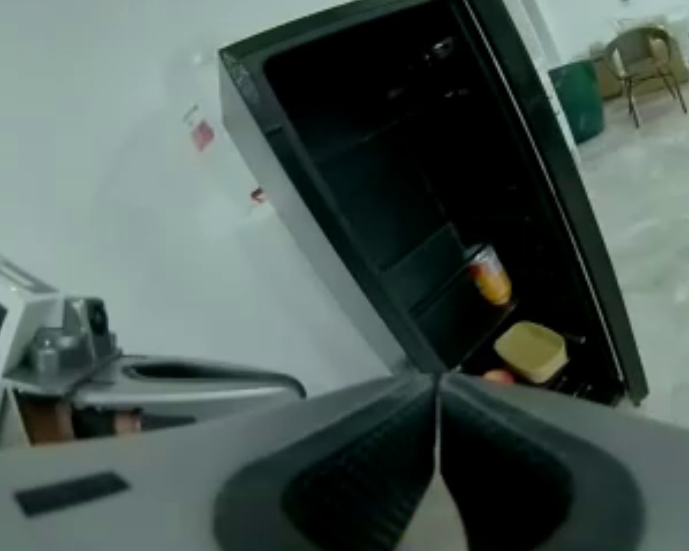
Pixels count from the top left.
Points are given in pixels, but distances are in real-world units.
| measured distance the spot at pixel (496, 358) to the spot at pixel (648, 91) | 321.8 cm |
| camera range gap the spot at pixel (229, 240) over the spot at pixel (496, 358) | 29.0 cm |
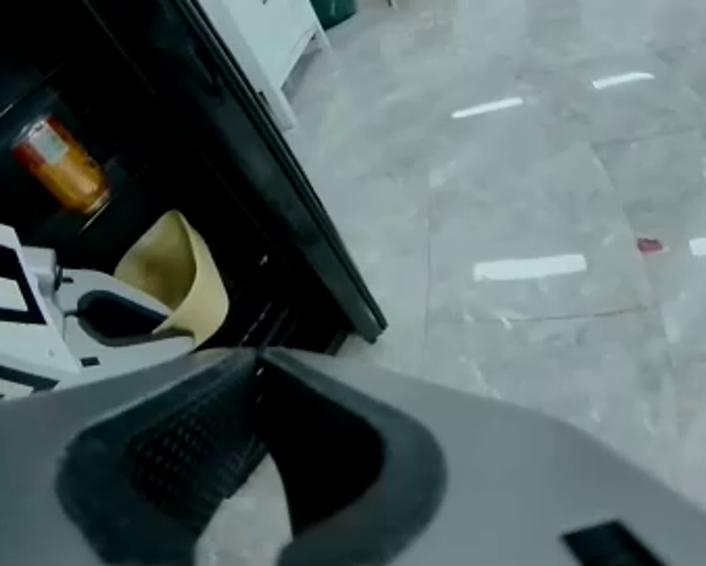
| measured distance the spot at pixel (199, 103) to the spot at pixel (506, 391) | 56.9 cm |
| camera range gap the spot at pixel (283, 15) over the spot at pixel (487, 335) | 52.9 cm |
